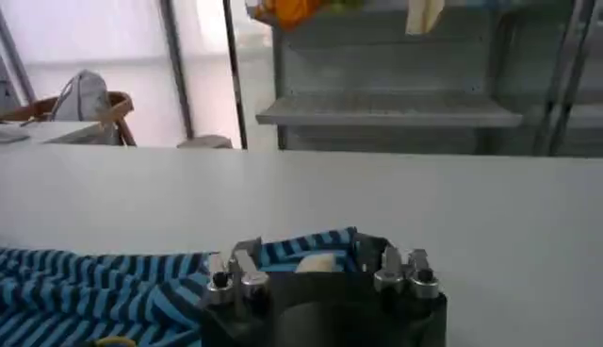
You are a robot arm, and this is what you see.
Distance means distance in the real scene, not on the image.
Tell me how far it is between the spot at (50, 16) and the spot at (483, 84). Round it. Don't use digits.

two hundred forty-two centimetres

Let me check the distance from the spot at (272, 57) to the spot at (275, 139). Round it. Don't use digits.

thirty-nine centimetres

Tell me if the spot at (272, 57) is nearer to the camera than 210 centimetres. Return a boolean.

true

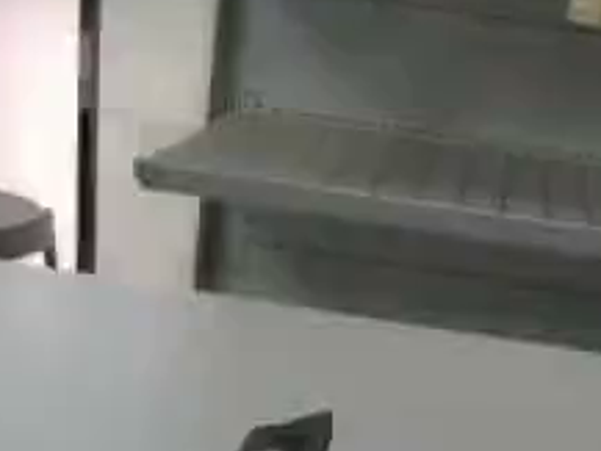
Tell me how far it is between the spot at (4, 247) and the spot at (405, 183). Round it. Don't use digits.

eighty centimetres

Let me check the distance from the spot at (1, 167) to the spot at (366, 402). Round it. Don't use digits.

one hundred sixty centimetres

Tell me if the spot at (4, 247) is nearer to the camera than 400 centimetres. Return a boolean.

true

